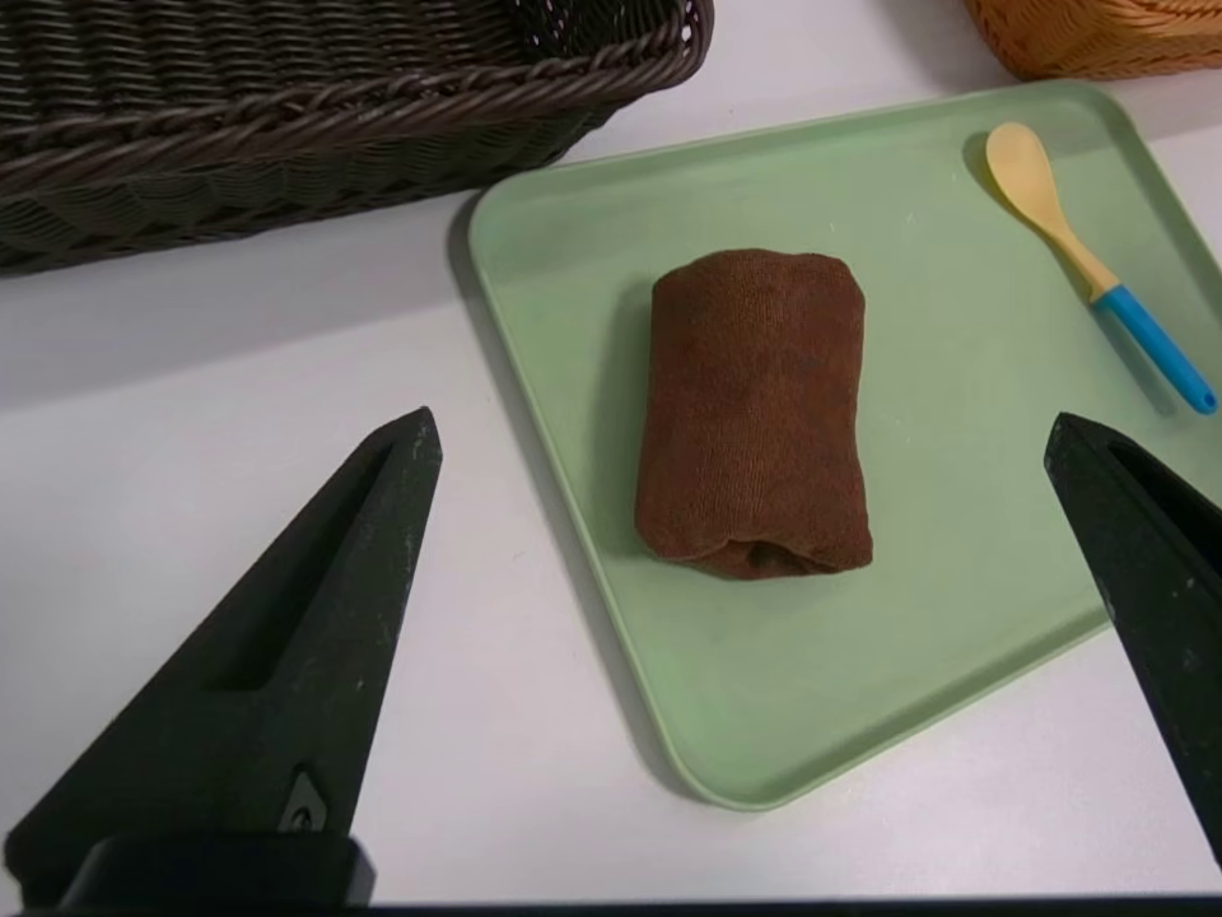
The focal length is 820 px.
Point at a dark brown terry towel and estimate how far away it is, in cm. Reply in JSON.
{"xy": [749, 513], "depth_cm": 27.5}
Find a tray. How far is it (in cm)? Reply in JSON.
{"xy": [793, 670], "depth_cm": 31.5}
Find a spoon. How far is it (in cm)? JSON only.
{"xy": [1020, 167], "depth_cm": 42.8}
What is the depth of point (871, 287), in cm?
38.6
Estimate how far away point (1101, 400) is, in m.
0.402
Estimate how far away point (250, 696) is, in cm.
7.2
